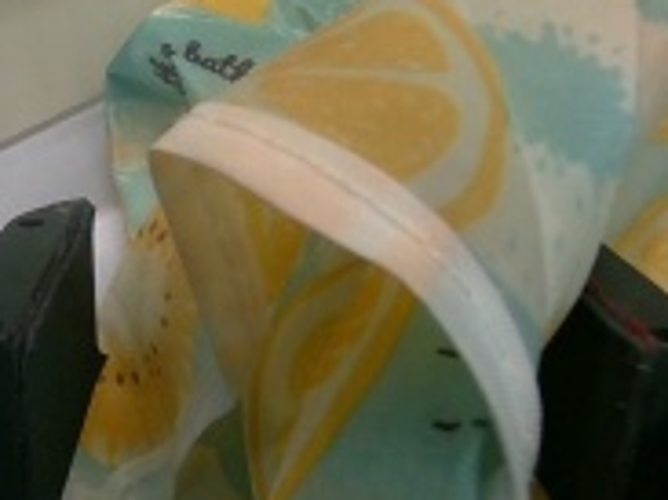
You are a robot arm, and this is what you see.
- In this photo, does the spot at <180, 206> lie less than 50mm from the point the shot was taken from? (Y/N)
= N
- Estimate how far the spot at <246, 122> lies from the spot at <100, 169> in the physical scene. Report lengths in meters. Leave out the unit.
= 0.082
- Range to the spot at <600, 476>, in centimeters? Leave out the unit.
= 7.4
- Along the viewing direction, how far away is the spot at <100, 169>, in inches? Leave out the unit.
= 5.4
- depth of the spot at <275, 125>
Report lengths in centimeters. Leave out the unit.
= 6.1
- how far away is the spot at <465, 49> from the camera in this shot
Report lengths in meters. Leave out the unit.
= 0.075
